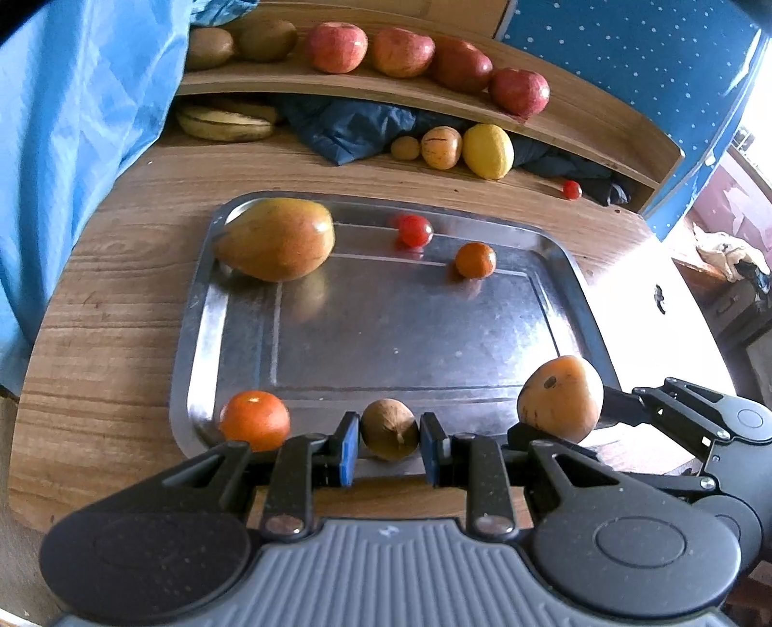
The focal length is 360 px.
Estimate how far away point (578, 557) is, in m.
0.05
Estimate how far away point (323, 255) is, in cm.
20.7
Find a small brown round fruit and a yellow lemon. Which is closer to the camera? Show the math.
Small brown round fruit: at (389, 430), depth ≈ 14.2 cm
Yellow lemon: at (489, 150), depth ≈ 32.0 cm
Compare the depths: 14.2 < 32.0
Closer: small brown round fruit
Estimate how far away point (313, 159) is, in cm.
30.5
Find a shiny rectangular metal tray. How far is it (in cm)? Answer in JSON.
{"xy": [415, 318], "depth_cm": 23.4}
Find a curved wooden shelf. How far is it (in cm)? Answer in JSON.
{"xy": [482, 103], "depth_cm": 32.8}
